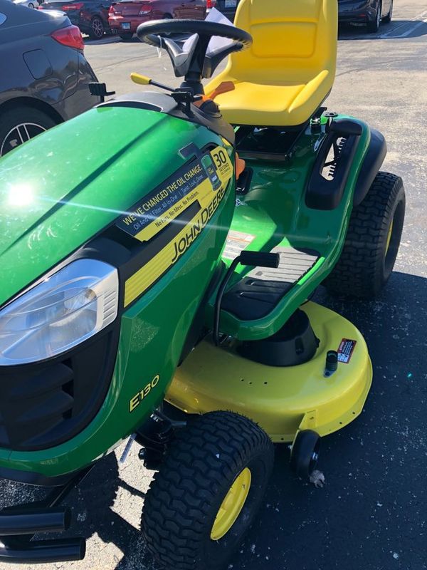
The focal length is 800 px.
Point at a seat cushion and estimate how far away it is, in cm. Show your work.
Position in the image: (273, 101)
Edge pixels: (220, 108), (327, 92)
Size in the image = √((327 - 220)² + (108 - 92)²) = 108 px
True size ≈ 43.0 cm
Distance from the camera = focal length × true size / size in the image = 800 × 43.0 / 108 = 318.5 cm
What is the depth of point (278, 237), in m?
3.119
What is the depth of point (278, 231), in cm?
313.9
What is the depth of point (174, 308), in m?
2.267
